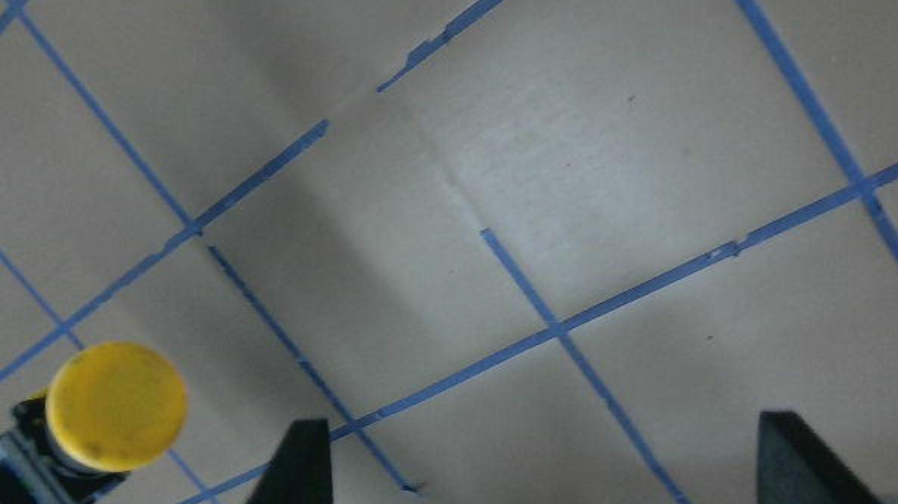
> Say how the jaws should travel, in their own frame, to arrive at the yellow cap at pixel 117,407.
left: 18.4 centimetres, then down: 6.7 centimetres, then forward: 15.9 centimetres
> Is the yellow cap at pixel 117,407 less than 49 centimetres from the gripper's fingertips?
yes
